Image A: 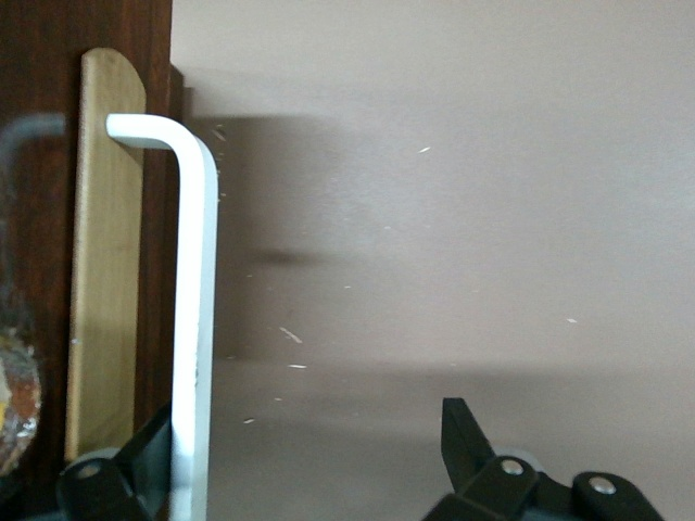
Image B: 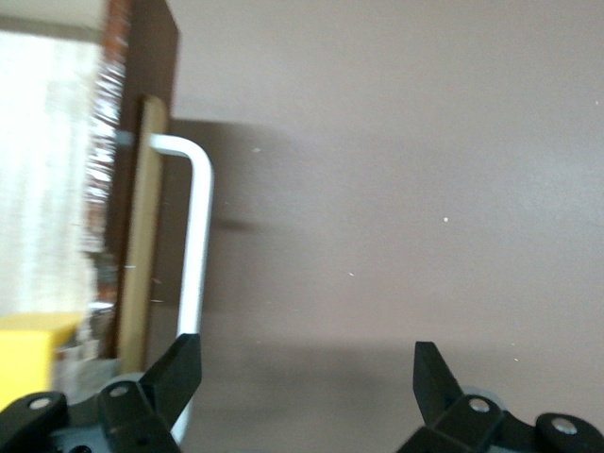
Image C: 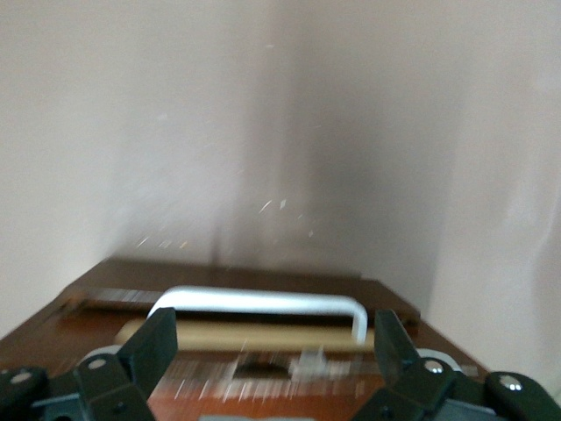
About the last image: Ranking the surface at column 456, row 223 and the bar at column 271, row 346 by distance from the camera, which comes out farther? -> The surface at column 456, row 223.
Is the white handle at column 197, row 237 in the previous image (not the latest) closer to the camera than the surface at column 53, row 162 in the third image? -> Yes.
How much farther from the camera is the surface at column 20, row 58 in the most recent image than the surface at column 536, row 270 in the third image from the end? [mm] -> 76 mm.
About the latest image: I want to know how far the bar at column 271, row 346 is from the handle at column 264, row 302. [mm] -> 31 mm.
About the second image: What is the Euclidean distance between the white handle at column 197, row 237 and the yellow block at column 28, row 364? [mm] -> 95 mm.
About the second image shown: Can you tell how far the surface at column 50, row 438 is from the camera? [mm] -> 99 mm.
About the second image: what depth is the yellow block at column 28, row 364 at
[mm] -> 164 mm.
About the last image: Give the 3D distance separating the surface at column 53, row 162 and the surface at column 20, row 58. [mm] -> 106 mm.
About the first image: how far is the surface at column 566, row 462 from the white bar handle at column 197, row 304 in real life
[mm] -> 255 mm.
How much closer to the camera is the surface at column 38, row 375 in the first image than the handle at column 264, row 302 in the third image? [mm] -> 133 mm.
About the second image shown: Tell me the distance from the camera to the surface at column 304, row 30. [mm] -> 347 mm.
